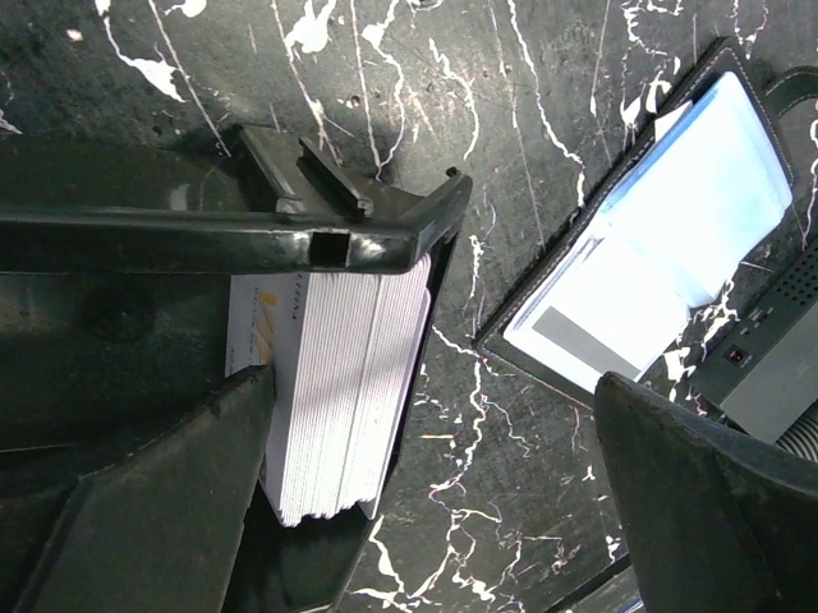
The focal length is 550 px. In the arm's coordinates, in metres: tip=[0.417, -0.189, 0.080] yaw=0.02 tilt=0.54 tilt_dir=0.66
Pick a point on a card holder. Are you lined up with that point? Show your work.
Card holder: pixel (805, 83)
Spot straight below the gripper: (422, 366)
Gap right in the image: about 0.200 m
Gap up in the image: about 0.053 m
Image right, in the arm's axes = (cos(yaw), sin(yaw)) = (cos(0.02), sin(0.02)) = (1.000, 0.020)
Image up, in the arm's axes = (-sin(yaw), cos(yaw)) = (-0.020, 1.000)
Move = gap right * image right + gap up * image up = 0.200 * (1.000, 0.020) + 0.053 * (-0.020, 1.000) = (0.199, 0.057) m
Goal = tip + move = (0.417, -0.189) + (0.199, 0.057) = (0.616, -0.132) m
Distance to move = sqrt(0.199^2 + 0.057^2) = 0.207 m
Lined up (within 0.02 m)? 0.207 >= 0.02, so no
